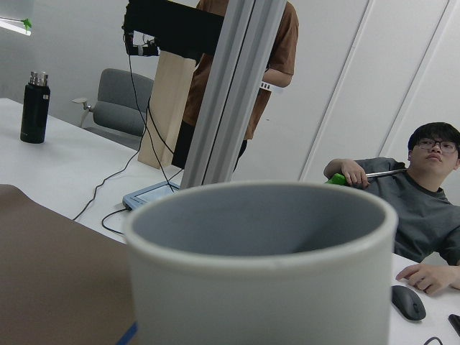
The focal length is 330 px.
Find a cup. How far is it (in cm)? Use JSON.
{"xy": [267, 262], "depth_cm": 7.8}
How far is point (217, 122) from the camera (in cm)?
42.9
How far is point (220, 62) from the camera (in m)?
0.41
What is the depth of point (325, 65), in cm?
215.7
